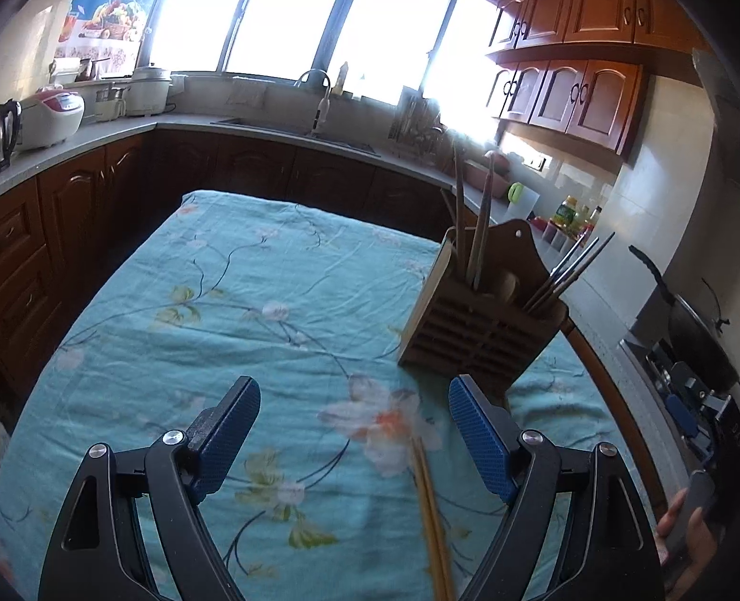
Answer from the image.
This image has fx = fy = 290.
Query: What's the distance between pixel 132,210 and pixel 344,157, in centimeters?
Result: Pixel 132,210 and pixel 344,157 are 100.3 cm apart.
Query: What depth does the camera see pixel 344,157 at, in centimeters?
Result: Pixel 344,157 has a depth from the camera of 115.1 cm.
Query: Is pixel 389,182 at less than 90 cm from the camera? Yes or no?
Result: no
